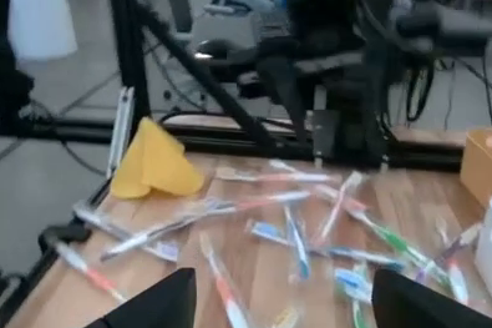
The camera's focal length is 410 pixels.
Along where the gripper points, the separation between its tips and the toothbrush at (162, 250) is 34 cm.
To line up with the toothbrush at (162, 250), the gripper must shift left.
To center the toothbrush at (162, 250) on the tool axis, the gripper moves 11 cm to the left and 15 cm down.
